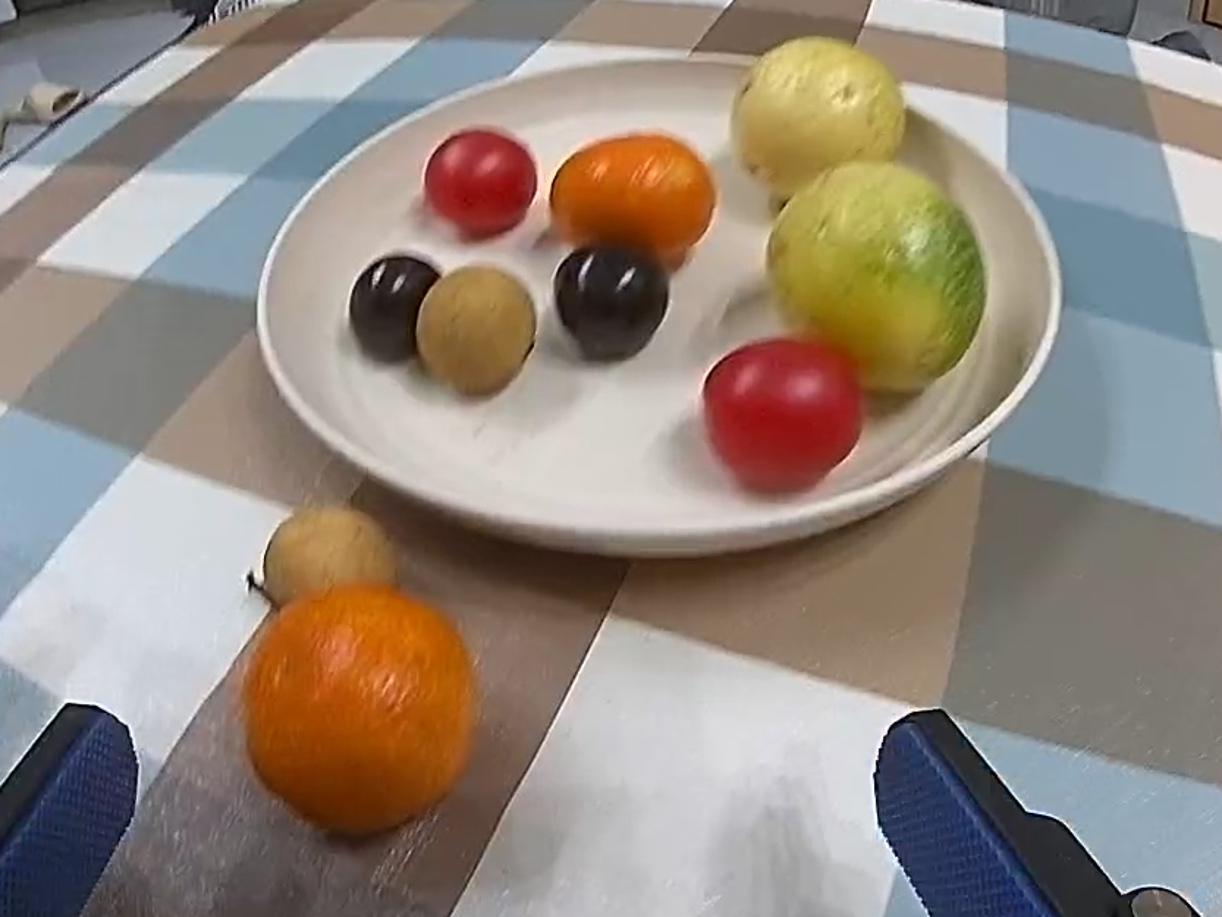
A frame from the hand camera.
> Tell me the width of the orange at 361,699 in the real world.
Something like 3.9 cm.
> The yellow-green fruit at 875,261 or the plate at 581,454, farther from camera?
The plate is further away.
> Which is farther away in this picture, the orange at 361,699 or the yellow fruit at 329,546?
The yellow fruit is the more distant one.
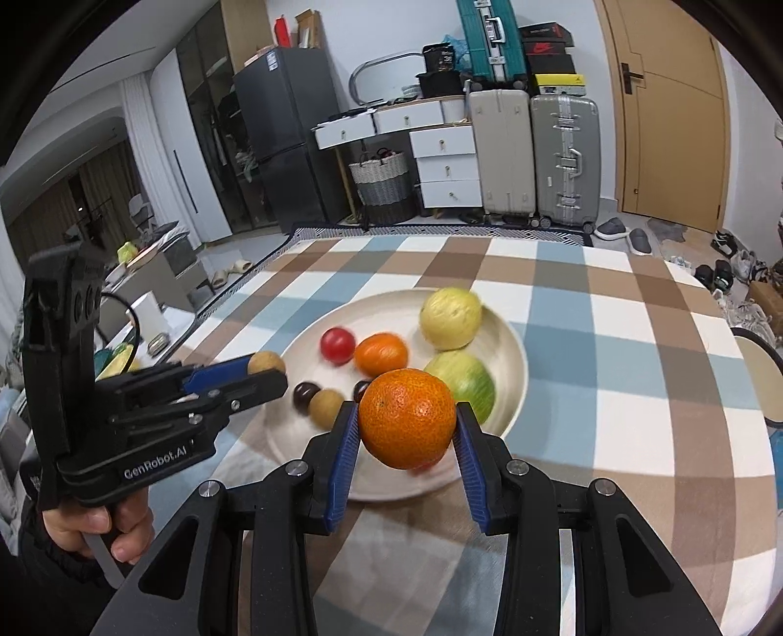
> The plate at 392,312 or the orange at 406,407, farther from camera?
The plate is further away.
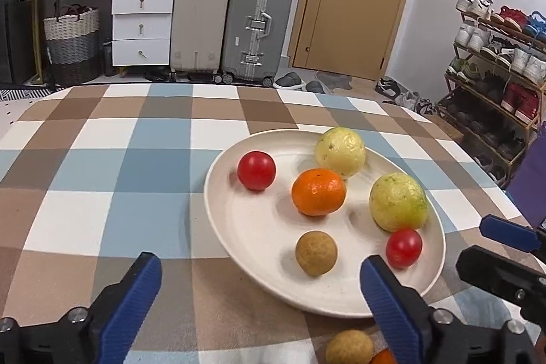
> The green-yellow fruit at 398,202 or the yellow fruit at 349,351, farther from camera?
The green-yellow fruit is further away.
